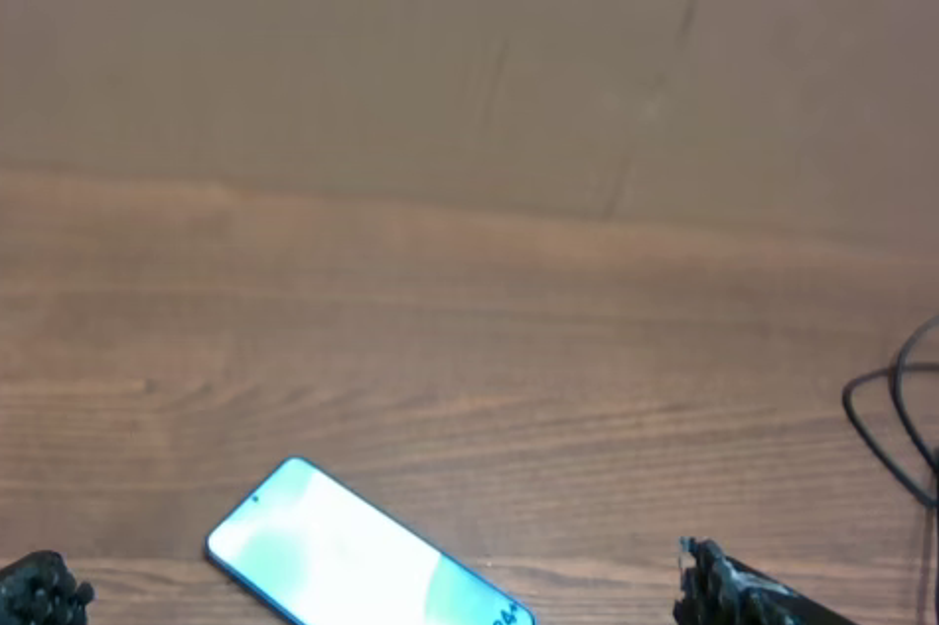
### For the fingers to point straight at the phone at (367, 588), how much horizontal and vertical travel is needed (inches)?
0.3 in left and 6.6 in down should do it.

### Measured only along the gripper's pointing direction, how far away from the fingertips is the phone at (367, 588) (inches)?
Something like 6.3 in.

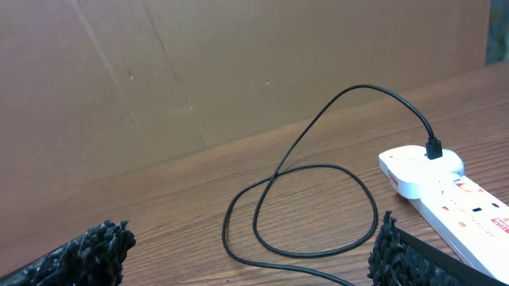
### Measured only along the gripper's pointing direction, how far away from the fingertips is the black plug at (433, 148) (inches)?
Something like 6.5 in.

